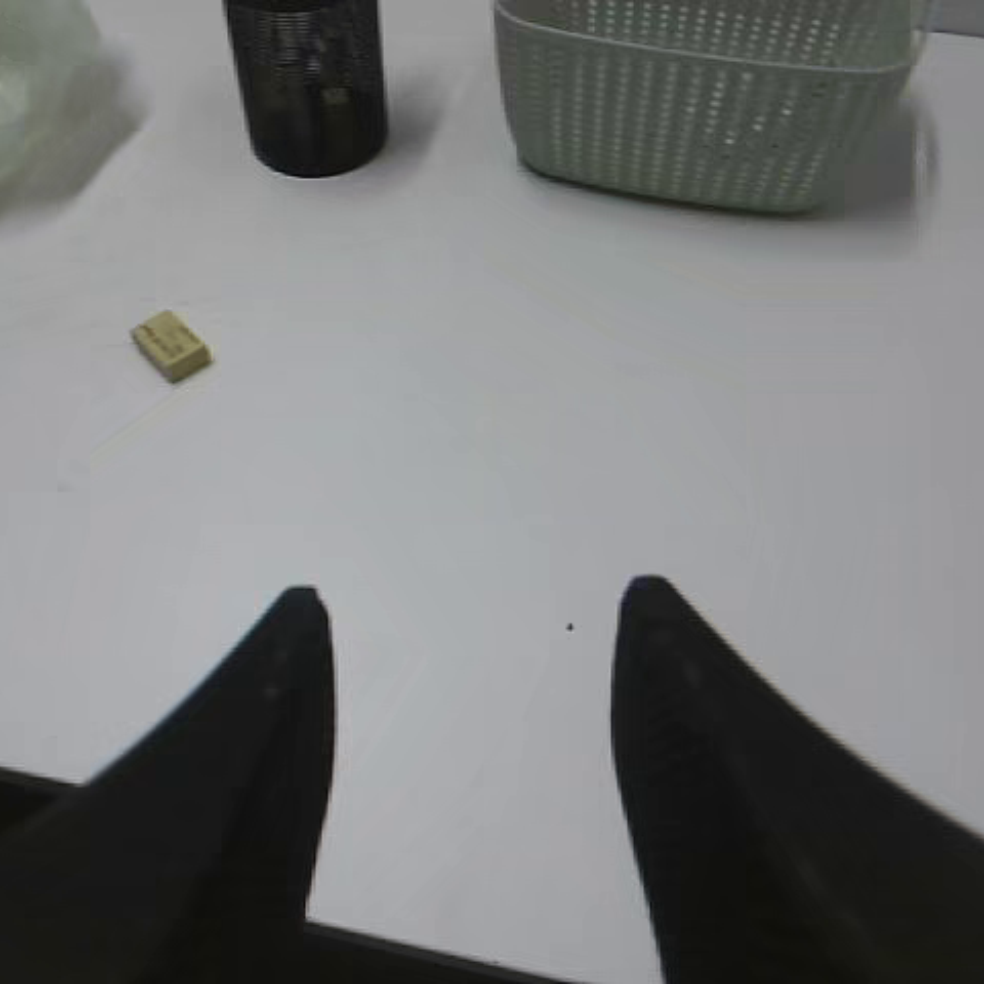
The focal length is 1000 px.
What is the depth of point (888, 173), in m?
0.530
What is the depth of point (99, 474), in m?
0.409
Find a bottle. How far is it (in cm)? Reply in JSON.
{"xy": [308, 56], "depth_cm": 48.5}
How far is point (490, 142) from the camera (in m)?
0.547
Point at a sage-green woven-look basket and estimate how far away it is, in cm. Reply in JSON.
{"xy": [732, 103], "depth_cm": 45.1}
